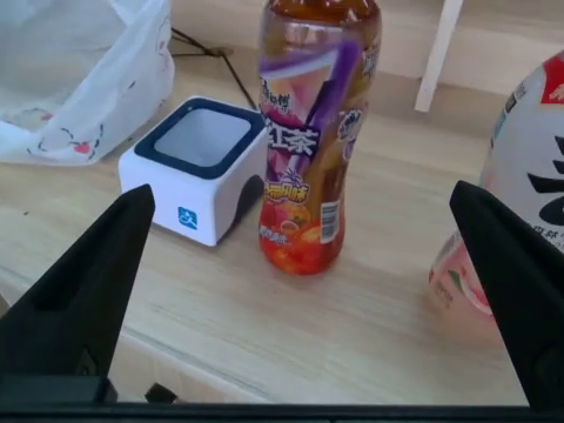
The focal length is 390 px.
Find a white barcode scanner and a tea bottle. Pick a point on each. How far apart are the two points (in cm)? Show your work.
White barcode scanner: pixel (196, 173), depth ≈ 29.9 cm
Tea bottle: pixel (313, 129), depth ≈ 20.6 cm
Gap in the image plane ≈ 8.2 cm
Depth gap = 29.9 − 20.6 = 9.3 cm
Straight-line distance = √(gap in the image plane² + depth gap²) = √(8.2² + 9.3²) = 12.4 cm
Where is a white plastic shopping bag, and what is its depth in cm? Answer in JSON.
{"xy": [32, 71], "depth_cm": 57.1}
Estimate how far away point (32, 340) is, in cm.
6.8
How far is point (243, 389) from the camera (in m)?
0.243
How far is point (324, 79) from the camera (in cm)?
18.7
